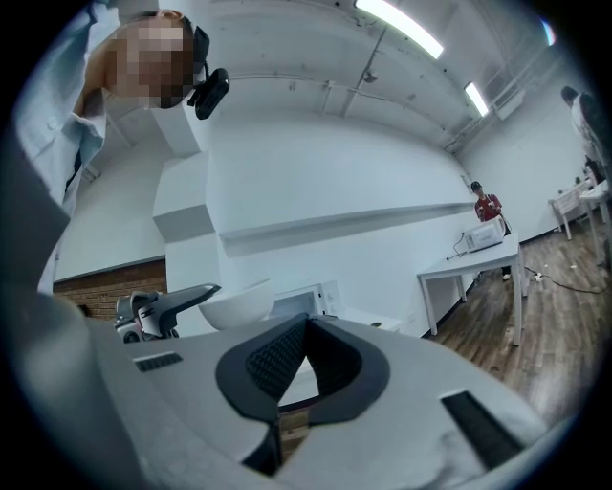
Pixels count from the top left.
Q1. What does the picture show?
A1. A fisheye view from a gripper shows a white room with a wood-look floor, white tables, a person close to the camera with a blurred face, and other people in the background.

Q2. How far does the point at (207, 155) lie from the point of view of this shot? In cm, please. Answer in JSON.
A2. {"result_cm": 84.7}

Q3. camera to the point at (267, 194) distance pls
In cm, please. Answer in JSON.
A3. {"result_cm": 103.8}

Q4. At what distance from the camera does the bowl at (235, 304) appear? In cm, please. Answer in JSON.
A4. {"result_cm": 12.4}

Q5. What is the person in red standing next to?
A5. The person in red is standing next to a white table with a pale boxy object on it.

